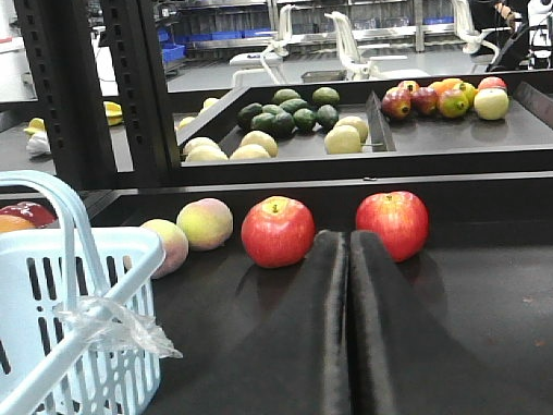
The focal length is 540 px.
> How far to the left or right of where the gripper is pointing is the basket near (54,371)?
Left 17.9 cm
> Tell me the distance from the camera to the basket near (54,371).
33.9 cm
